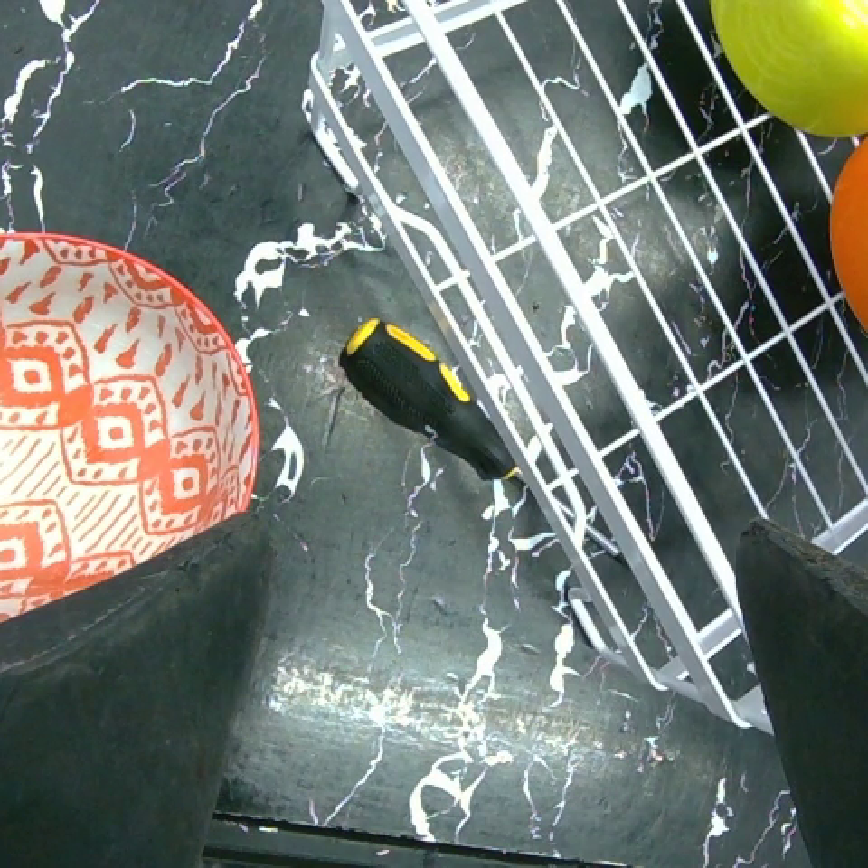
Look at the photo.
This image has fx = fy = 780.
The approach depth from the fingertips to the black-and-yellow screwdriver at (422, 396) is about 13 cm.
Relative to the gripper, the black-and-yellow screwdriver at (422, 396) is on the left.
